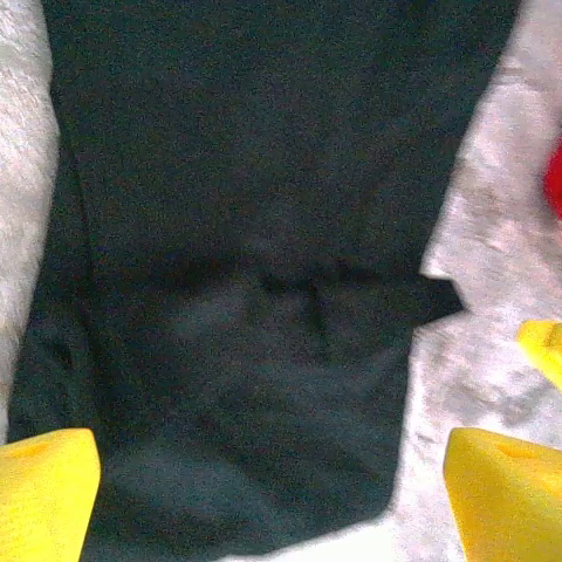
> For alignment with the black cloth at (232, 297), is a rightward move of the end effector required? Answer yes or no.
No.
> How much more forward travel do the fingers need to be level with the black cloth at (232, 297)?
Still 12.1 centimeters.
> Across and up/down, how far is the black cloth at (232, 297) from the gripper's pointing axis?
It's 1.7 centimeters left and 2.7 centimeters down in the gripper's frame.
